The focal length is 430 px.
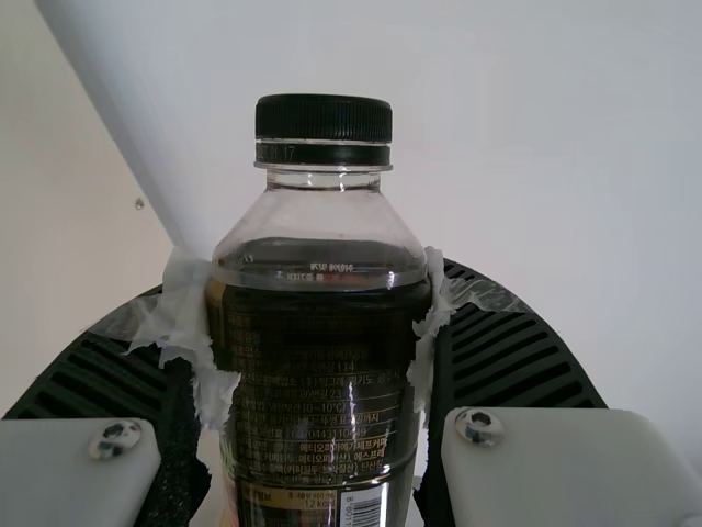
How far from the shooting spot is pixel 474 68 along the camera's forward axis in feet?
1.333

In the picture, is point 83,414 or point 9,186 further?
point 9,186

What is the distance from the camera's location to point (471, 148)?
0.473 metres

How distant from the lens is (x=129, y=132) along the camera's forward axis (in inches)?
21.13

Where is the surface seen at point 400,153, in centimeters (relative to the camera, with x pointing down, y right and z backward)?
(-11.8, 5.7, -48.9)

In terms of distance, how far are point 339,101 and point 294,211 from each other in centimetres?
2.7

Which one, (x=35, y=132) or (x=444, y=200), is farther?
(x=444, y=200)

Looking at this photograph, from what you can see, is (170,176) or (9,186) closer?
(9,186)

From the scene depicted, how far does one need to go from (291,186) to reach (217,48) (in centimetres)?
39.2

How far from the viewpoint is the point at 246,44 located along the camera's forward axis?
0.417 metres

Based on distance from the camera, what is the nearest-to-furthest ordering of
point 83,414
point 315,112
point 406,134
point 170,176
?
point 83,414
point 315,112
point 406,134
point 170,176

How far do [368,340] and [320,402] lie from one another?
1.7 cm

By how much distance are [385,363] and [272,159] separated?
2.16 inches

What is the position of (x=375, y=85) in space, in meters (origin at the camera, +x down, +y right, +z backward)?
(-0.173, 0.025, -0.429)

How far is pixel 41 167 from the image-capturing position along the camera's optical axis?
0.410 metres

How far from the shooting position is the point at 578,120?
0.436 meters

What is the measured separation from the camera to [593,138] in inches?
17.75

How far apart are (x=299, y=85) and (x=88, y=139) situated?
243mm

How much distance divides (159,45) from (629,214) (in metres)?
0.571

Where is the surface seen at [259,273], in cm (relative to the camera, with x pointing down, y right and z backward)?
(0.4, -2.0, -9.6)

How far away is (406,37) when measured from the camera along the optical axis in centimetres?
39.2

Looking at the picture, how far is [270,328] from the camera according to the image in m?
0.092

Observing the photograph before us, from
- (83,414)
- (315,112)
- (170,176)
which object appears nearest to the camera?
(83,414)
